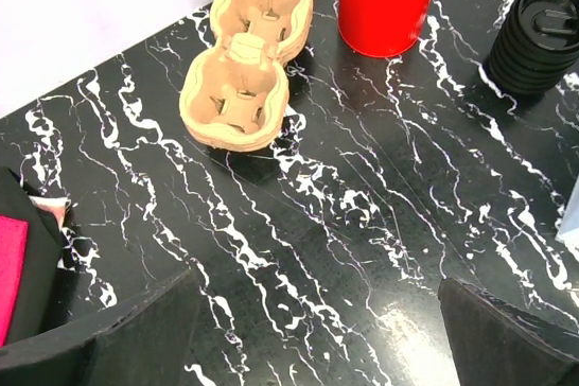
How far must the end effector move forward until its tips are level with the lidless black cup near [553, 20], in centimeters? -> Approx. 37.0 cm.
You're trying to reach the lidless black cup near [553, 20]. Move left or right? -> Right, that's it.
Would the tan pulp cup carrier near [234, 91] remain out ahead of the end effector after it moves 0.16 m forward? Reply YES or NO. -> YES
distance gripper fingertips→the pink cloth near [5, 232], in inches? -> Around 16.2 in to the pink cloth near [5, 232].
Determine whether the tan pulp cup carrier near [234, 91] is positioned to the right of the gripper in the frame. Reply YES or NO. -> NO
